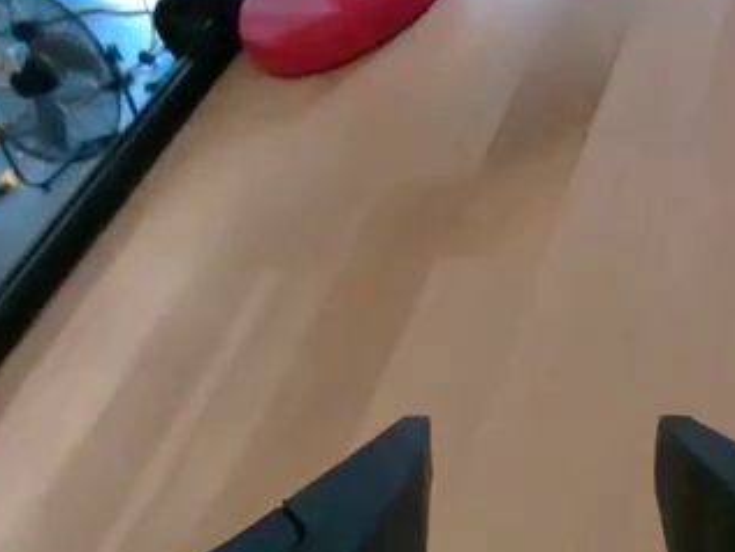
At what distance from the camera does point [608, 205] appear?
11.7 in
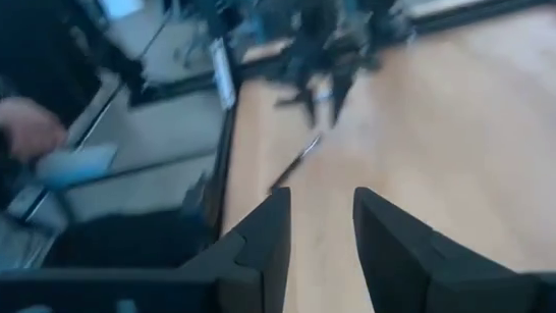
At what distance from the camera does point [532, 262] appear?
12.2 in
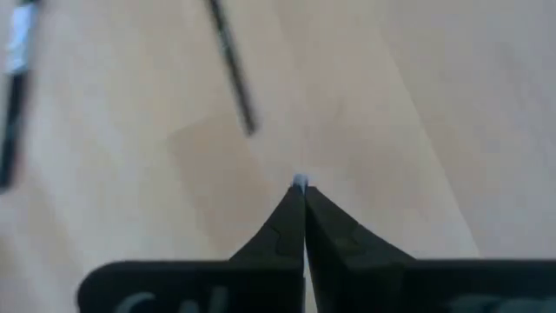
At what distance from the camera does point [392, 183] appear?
6.3 in
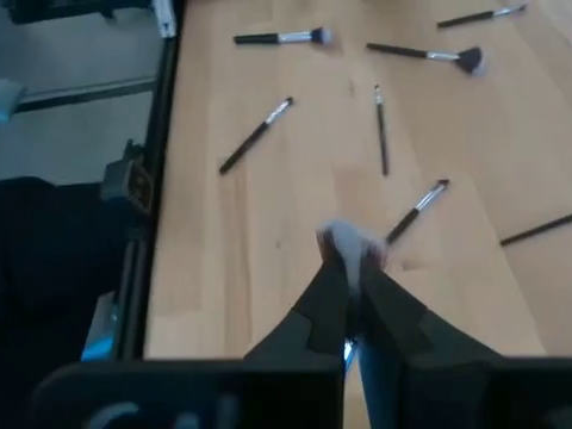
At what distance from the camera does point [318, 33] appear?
21.0 in
